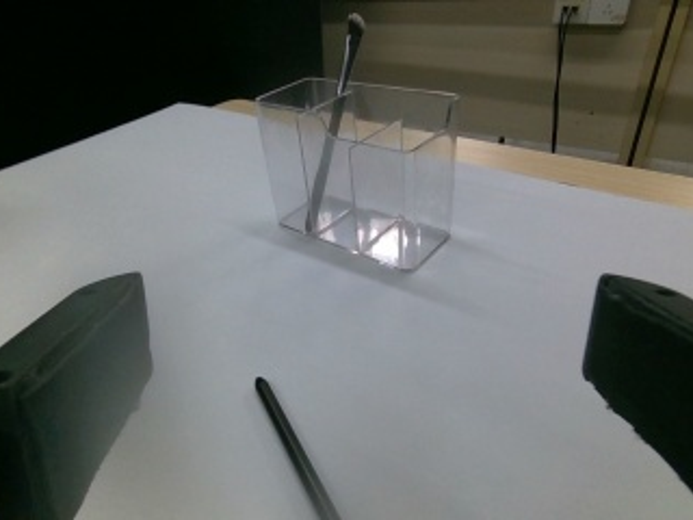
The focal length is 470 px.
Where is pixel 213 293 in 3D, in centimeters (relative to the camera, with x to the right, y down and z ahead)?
(-8.9, 2.2, 30.9)

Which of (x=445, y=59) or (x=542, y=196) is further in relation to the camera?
(x=445, y=59)

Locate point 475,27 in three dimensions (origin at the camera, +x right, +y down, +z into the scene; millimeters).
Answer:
(380, -690, 1403)

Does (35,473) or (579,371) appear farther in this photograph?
(579,371)

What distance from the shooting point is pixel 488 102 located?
59.11 inches

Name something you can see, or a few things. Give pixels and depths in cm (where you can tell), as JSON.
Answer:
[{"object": "organiser", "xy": [367, 174], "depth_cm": 28.6}, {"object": "upright brush", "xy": [332, 122]}]

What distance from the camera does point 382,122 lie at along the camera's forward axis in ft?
1.069

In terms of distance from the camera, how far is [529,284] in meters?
0.291

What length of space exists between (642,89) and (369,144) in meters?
1.291

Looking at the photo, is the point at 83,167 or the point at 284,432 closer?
the point at 284,432

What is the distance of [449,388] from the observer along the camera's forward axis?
0.760 feet

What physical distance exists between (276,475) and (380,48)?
1644 mm

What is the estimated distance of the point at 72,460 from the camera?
6.4 cm

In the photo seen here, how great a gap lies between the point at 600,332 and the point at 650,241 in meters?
0.271

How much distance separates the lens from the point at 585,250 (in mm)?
314

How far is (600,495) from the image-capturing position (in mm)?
185

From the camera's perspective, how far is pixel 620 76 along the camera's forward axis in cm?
126.3
